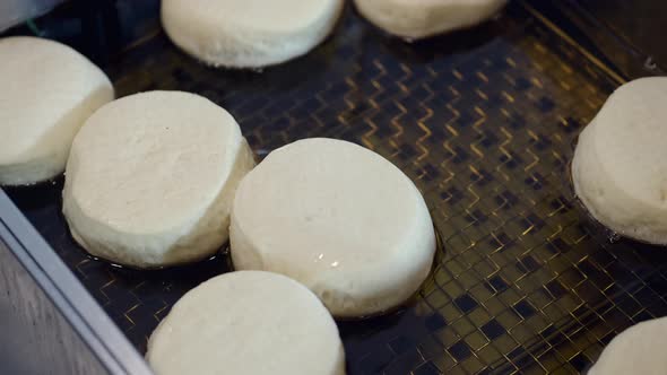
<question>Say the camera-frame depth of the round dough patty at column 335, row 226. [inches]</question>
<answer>Maybe 20.3 inches.</answer>
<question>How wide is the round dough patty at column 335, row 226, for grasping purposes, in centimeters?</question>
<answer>That'd be about 8.3 centimeters.</answer>
